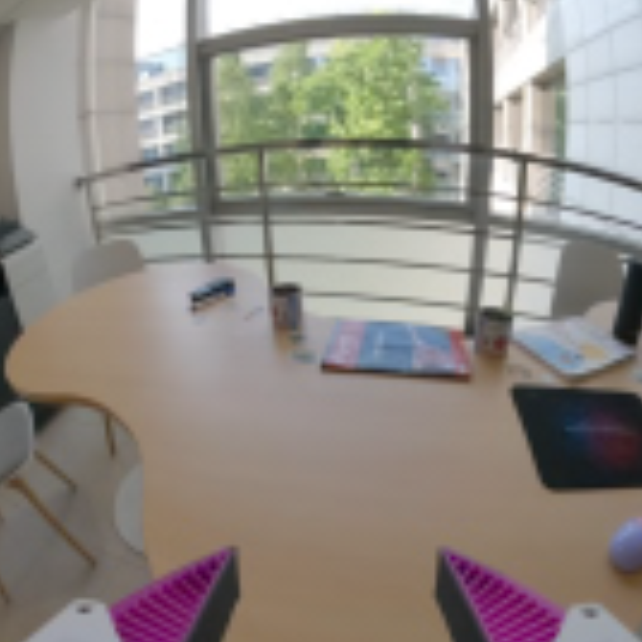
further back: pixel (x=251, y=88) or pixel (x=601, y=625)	Pixel (x=251, y=88)
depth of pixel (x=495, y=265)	2.0 metres
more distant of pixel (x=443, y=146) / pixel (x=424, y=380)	Pixel (x=443, y=146)
